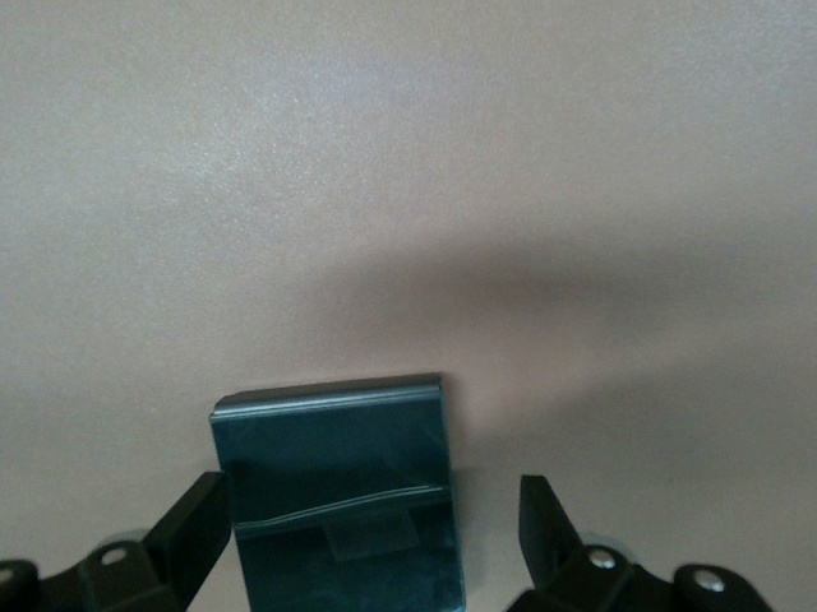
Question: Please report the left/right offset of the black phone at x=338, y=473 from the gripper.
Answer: Probably 12 mm left.

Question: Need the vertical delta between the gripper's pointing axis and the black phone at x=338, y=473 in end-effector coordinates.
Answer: A correction of 10 mm up.

